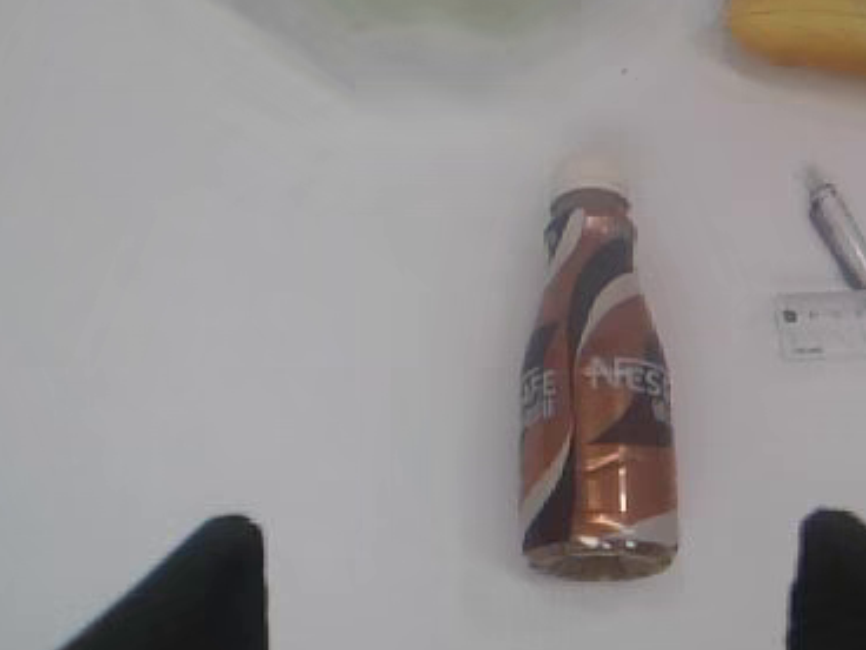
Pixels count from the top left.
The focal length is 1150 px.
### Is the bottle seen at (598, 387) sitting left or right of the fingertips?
right

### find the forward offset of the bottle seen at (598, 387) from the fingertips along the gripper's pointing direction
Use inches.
10.7 inches

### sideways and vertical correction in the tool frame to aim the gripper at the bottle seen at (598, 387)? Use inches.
1.1 inches to the right, then 4.2 inches down

